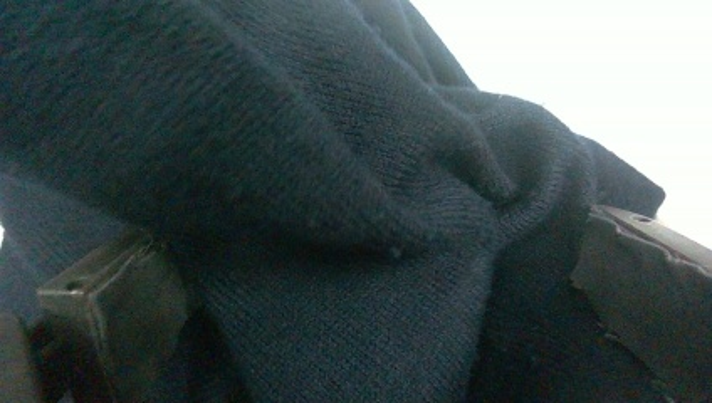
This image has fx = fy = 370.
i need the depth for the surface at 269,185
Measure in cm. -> 6.3
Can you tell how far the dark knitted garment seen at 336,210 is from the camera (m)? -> 0.066
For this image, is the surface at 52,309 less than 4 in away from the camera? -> yes
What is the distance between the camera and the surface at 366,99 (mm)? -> 70
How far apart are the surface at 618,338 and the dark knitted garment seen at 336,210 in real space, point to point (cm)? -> 6.6
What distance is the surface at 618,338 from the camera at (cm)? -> 7.7
